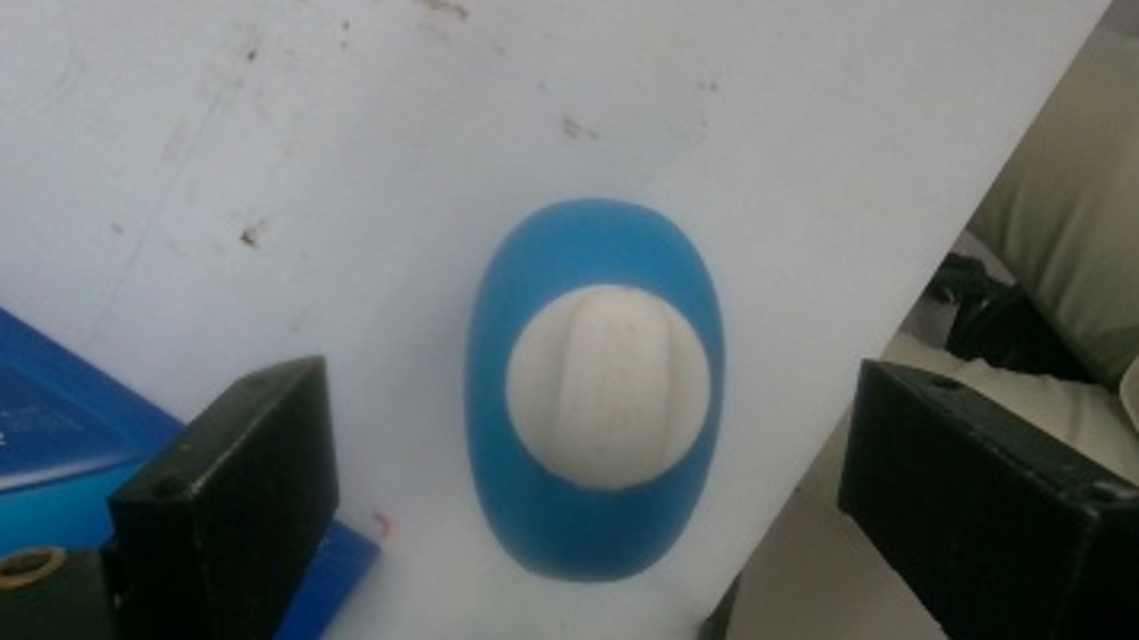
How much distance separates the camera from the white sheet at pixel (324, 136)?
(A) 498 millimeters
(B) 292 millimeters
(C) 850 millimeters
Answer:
(B)
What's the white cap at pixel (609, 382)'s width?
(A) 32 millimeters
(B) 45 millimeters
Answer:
(A)
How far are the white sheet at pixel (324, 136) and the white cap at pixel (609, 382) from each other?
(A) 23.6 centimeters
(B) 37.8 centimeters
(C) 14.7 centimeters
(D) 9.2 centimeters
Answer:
(A)
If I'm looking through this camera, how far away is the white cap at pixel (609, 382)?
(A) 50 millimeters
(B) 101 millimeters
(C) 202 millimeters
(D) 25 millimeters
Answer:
(B)
